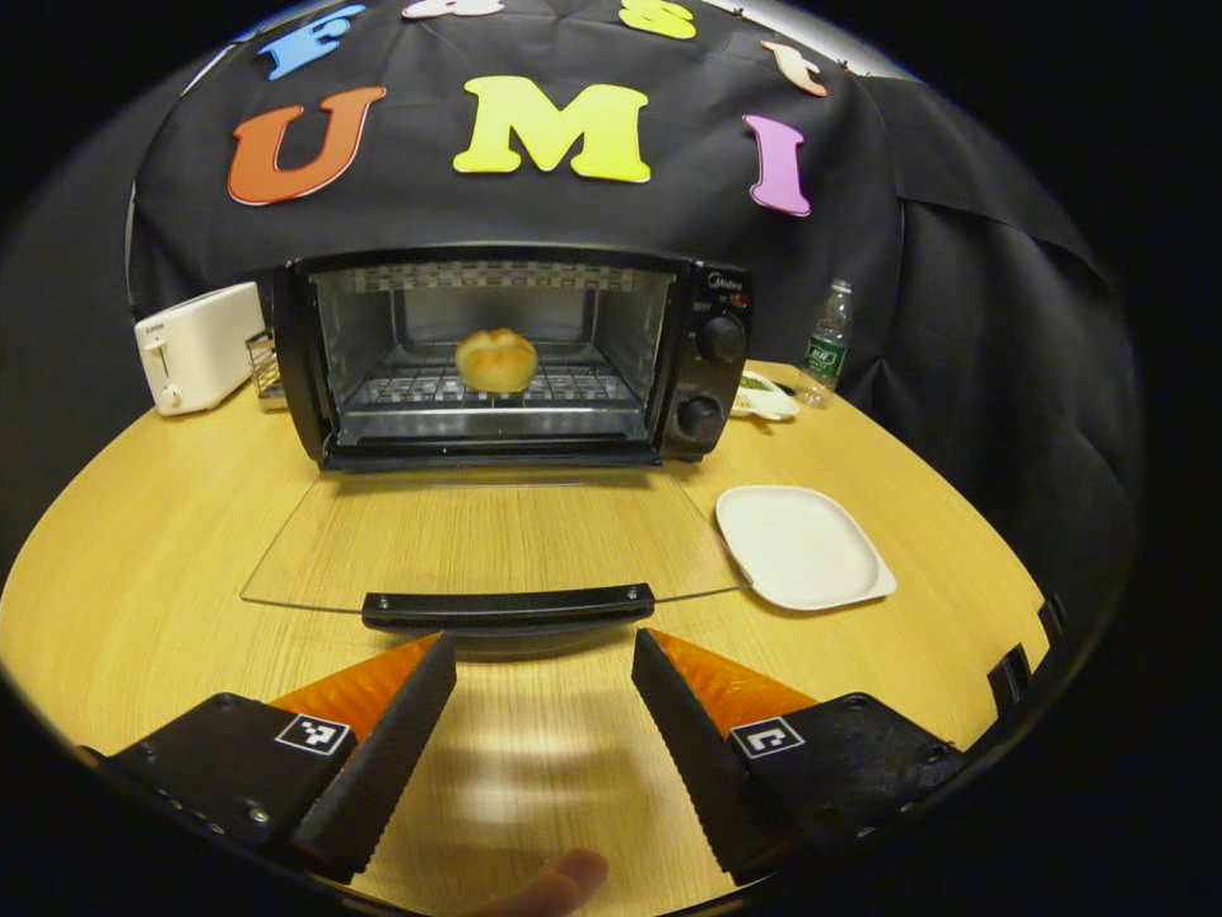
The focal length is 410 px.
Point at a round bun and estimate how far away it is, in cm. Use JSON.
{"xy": [493, 352], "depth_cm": 29.8}
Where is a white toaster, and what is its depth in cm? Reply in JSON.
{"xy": [217, 367], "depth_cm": 35.5}
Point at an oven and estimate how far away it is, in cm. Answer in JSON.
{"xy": [629, 316], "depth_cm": 31.8}
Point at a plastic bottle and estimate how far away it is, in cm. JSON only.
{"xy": [833, 329], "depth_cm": 40.4}
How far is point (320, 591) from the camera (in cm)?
20.3
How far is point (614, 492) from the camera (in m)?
0.300
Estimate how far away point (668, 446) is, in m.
0.305
